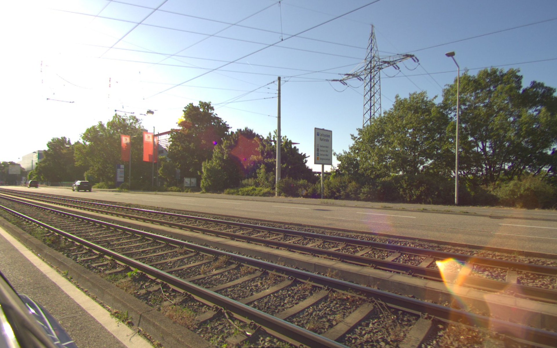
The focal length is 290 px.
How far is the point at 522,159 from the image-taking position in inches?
800

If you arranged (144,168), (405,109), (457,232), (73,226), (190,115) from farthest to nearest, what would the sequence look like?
(144,168) > (190,115) > (405,109) > (73,226) > (457,232)

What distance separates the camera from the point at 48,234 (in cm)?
864

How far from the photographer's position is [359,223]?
10573 millimetres

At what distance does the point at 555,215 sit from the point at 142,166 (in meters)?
61.8

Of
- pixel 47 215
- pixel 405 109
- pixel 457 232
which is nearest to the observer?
pixel 457 232

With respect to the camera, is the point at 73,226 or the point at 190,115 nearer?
the point at 73,226

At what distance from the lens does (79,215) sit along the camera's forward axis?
1332 centimetres

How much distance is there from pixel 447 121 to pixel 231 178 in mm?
28742

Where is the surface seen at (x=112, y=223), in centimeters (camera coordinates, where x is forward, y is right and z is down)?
(1106, -617, 186)

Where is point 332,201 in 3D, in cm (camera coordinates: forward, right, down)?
(2000, 406, 191)

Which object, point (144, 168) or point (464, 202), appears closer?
point (464, 202)

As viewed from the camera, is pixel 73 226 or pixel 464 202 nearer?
pixel 73 226

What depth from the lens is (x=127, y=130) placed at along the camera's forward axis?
60.7 m

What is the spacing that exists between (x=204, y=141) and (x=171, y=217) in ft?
134

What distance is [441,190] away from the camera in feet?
63.1

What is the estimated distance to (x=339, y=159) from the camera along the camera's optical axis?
31004 millimetres

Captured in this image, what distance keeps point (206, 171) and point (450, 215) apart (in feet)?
88.2

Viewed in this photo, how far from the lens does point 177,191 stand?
39019 mm

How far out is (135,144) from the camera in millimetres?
57702

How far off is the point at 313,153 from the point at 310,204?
4758mm

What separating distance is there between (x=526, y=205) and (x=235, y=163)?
29.3 metres

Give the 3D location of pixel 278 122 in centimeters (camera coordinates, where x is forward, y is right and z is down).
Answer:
(2822, 43, -479)
